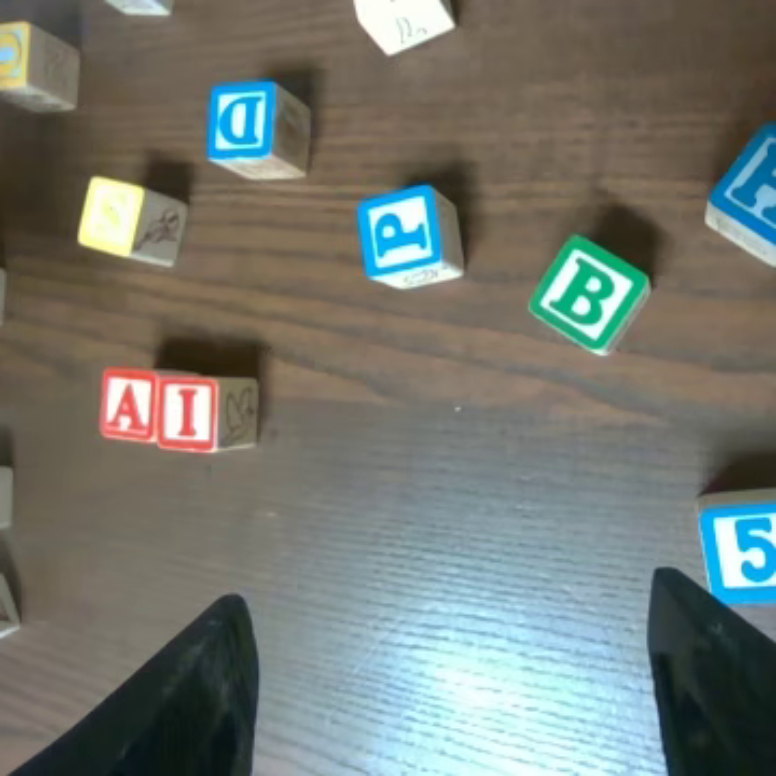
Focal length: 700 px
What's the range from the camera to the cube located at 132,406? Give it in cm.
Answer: Roughly 29.4 centimeters.
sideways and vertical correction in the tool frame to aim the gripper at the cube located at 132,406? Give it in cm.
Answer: Left 12.6 centimeters; down 5.9 centimeters.
